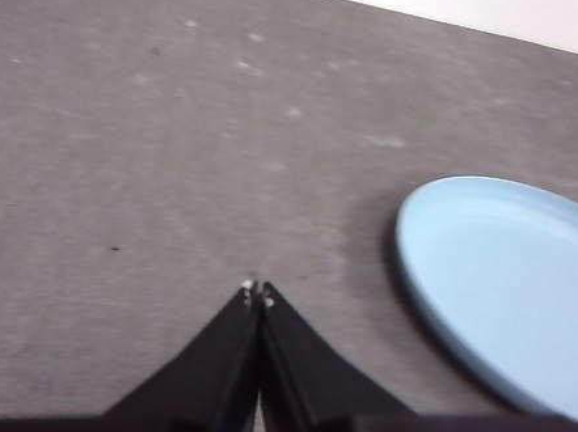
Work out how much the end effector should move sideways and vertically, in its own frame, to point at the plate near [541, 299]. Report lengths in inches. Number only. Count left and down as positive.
[-6.6, 4.6]
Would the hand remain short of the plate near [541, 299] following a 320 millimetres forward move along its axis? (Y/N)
N
